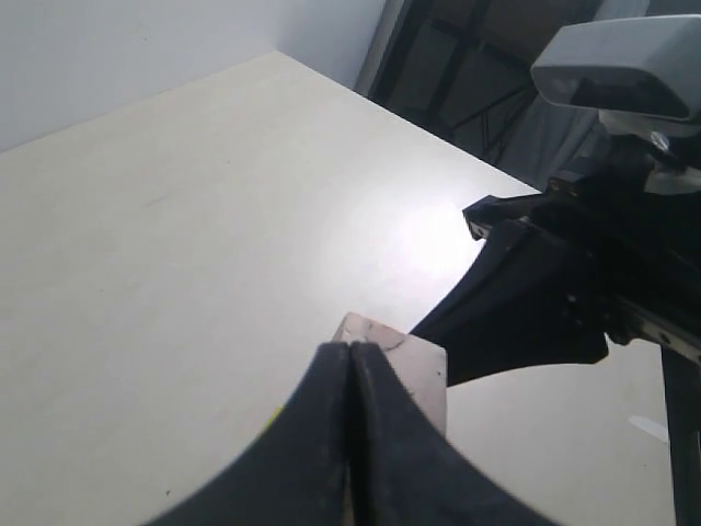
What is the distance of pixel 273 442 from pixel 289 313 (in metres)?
0.415

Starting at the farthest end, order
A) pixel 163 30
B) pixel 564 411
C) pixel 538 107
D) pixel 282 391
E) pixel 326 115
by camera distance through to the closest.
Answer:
pixel 538 107, pixel 326 115, pixel 163 30, pixel 564 411, pixel 282 391

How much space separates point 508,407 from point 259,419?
23.3 centimetres

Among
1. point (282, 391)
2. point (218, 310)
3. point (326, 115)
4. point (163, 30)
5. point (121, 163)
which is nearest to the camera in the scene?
point (282, 391)

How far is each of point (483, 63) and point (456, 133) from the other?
0.648 metres

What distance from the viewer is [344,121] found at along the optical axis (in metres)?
0.821

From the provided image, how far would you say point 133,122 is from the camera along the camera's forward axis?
62.9cm

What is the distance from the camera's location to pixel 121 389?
382 millimetres

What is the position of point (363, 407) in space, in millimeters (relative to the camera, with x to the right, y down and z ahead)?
(2, 28, 90)

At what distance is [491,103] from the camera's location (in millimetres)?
2648

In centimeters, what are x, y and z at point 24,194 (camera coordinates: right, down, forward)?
(-29.1, -4.0, 49.0)

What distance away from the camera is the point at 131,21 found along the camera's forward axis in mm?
576

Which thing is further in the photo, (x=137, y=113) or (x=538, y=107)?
(x=538, y=107)

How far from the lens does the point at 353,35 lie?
124.0 cm

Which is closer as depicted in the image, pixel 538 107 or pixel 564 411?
pixel 564 411

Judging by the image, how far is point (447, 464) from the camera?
0.073m

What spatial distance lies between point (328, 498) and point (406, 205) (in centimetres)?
64.2

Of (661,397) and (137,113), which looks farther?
(137,113)

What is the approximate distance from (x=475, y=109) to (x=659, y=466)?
7.867 ft

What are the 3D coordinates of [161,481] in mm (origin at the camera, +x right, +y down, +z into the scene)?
(-118, 154, 345)

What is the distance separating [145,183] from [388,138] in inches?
15.51

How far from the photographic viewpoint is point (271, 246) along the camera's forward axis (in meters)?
0.549

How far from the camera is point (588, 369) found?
22.54 inches
